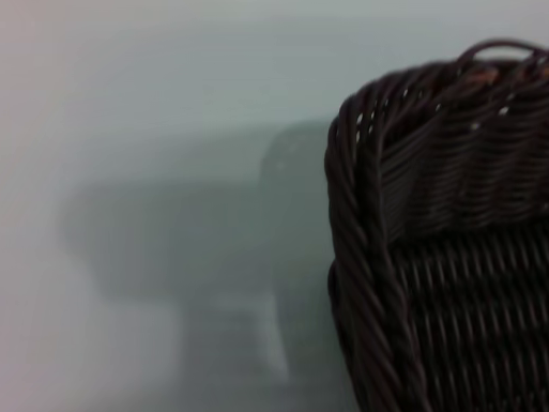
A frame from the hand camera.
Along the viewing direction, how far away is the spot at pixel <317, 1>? The camera is 38.8 cm from the spot at pixel <317, 1>.
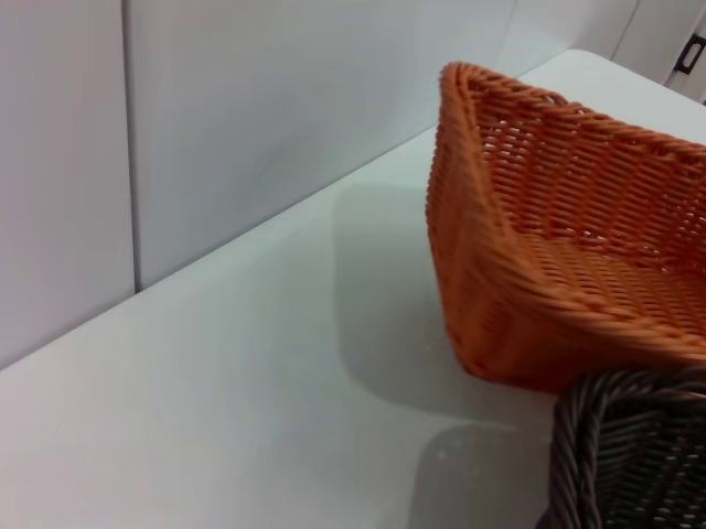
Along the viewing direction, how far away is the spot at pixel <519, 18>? The camera is 62.3 cm from the spot at pixel <519, 18>.
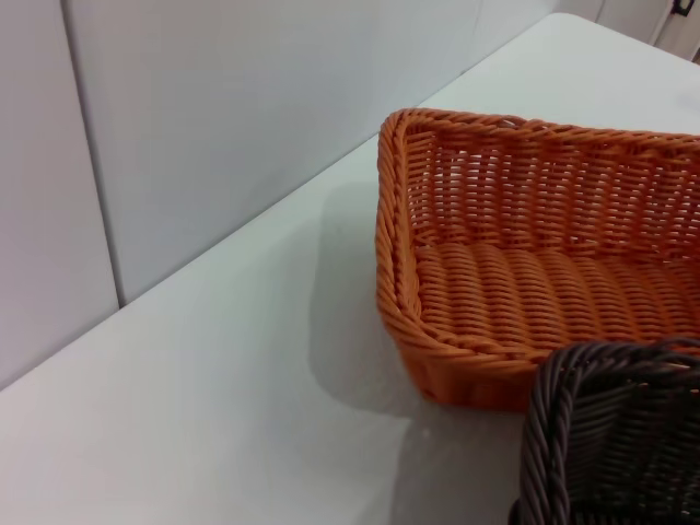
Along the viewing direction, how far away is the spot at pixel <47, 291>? The camera is 35.1 cm from the spot at pixel <47, 291>.
